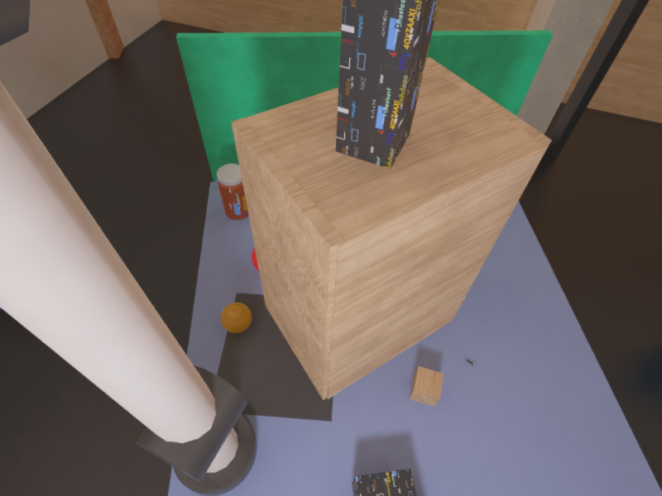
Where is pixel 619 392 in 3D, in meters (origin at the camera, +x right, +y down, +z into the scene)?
(1.166, 0.584, 1.684)

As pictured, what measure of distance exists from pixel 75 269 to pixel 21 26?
0.14m

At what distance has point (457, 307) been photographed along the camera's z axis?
32.73 inches

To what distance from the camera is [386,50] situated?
0.38m

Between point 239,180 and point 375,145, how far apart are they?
0.55m

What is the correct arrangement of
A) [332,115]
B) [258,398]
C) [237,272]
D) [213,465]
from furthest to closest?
1. [237,272]
2. [258,398]
3. [213,465]
4. [332,115]

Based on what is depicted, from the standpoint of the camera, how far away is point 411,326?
0.75m

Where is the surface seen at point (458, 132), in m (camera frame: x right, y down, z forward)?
(0.161, -0.146, 0.529)

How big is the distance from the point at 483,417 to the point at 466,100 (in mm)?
560

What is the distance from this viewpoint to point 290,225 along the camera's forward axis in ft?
1.61

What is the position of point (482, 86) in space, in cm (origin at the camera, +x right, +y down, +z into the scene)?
(37.9, -40.6, 104.5)

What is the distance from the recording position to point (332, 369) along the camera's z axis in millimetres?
668

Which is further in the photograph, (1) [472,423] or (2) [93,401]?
(2) [93,401]

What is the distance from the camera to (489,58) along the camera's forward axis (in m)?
0.99

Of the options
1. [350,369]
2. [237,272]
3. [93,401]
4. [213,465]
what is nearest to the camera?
[213,465]

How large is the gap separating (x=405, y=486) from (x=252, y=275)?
520 millimetres

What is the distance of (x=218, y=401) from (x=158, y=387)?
164 mm

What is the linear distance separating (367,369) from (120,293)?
1.828 ft

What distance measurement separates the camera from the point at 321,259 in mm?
449

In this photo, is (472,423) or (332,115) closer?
(332,115)

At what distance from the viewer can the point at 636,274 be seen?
6.716 feet

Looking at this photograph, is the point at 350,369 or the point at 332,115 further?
the point at 350,369

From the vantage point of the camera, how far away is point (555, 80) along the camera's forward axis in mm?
2349
